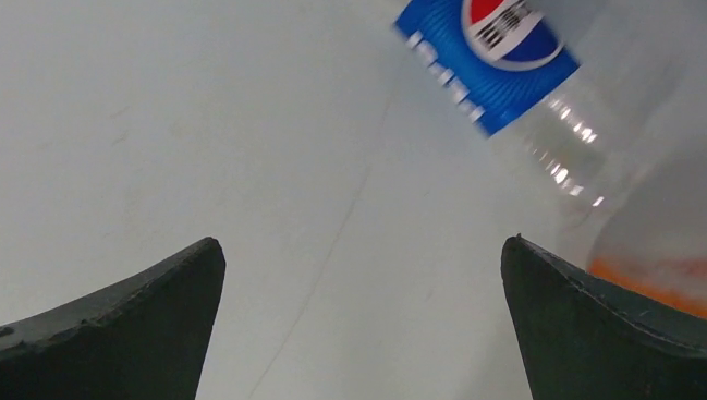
how far away is the spot at pixel [689, 160] from the camera in this shot
[centimeters]
26.6 cm
What depth would a depth sensor at the camera report for the orange-labelled bottle at [703, 254] in centimeters?
27.4 cm
Let me know whether the spot at pixel [131, 182] is farther from the camera than 67 cm. (Y/N)
N
depth from camera for the spot at pixel [261, 300]
[centimeters]
30.6 cm
